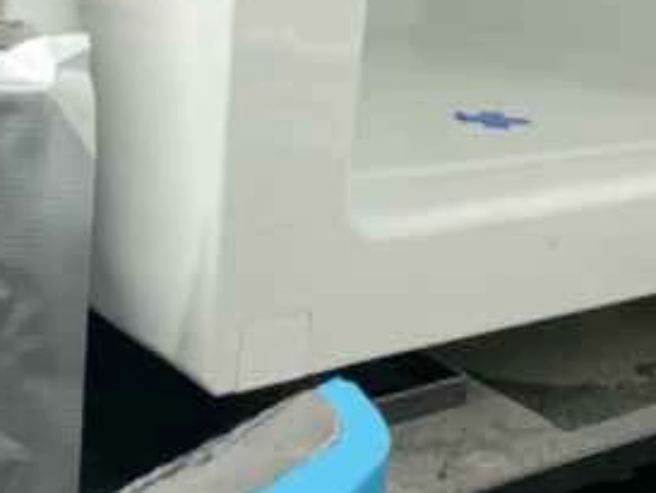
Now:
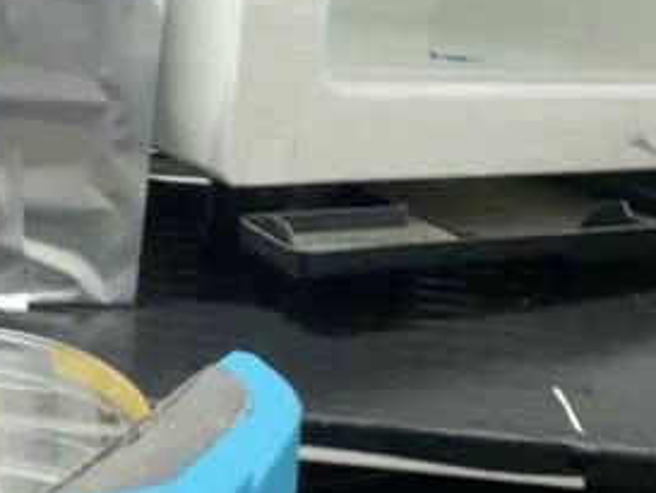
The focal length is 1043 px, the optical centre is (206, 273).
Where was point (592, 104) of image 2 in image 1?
out of view
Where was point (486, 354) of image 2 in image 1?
out of view
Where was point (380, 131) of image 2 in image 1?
[432, 279]
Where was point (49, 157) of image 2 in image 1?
out of view
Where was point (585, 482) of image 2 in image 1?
out of view
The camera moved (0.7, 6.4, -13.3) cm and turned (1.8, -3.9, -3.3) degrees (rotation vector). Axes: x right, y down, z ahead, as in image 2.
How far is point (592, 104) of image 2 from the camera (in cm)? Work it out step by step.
Same point in image 1: out of view, so can't triangulate
Depth ≈ 42.2 cm
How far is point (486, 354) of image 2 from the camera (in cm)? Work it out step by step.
Same point in image 1: out of view, so can't triangulate
Depth ≈ 33.8 cm
